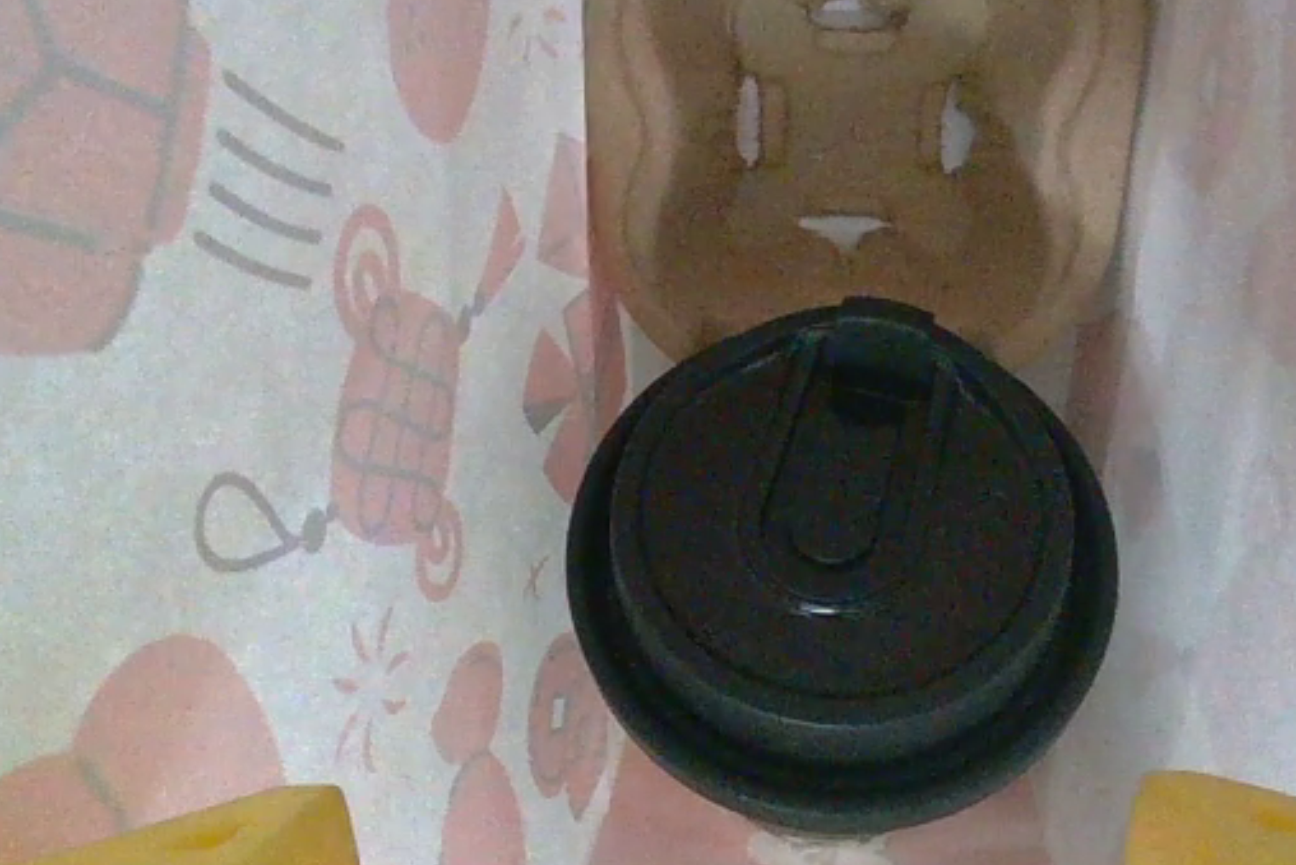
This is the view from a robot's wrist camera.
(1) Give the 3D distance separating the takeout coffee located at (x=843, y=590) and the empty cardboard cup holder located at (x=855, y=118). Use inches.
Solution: around 4.9 in
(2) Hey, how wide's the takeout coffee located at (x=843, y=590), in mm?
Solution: around 87 mm
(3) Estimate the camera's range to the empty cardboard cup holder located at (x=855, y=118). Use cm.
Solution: around 22.6 cm
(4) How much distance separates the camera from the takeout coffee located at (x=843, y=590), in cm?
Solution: around 15.0 cm
